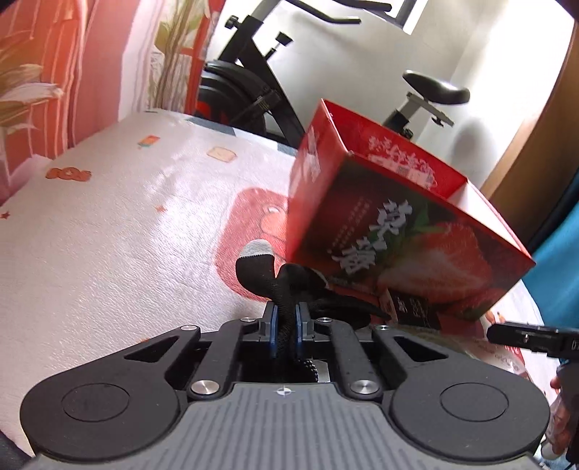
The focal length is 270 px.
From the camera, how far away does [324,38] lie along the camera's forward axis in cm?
83.6

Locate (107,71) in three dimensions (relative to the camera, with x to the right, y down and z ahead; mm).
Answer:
(-254, -246, 266)

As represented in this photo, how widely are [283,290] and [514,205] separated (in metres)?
0.823

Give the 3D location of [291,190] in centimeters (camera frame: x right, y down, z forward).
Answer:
(0.8, -6.7, 34.7)

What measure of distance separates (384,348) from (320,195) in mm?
146

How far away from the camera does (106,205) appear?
0.224 metres

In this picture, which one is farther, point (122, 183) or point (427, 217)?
point (122, 183)

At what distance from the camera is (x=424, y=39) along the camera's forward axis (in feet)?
2.532

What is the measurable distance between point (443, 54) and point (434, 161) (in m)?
0.894

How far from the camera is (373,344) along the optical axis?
0.282 feet

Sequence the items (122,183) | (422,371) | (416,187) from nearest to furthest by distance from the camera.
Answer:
1. (422,371)
2. (416,187)
3. (122,183)

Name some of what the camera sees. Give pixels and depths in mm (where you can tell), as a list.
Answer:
- black glove (274, 278)
- patterned tablecloth (108, 224): 209 mm
- red strawberry box (391, 231): 215 mm
- exercise bike (253, 83): 725 mm

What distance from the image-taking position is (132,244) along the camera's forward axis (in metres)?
0.207

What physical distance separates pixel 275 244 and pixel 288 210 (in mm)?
68

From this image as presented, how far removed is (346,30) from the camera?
2.631ft

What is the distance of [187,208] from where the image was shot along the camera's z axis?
266 mm

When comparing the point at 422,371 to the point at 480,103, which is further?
the point at 480,103

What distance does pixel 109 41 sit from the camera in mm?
229
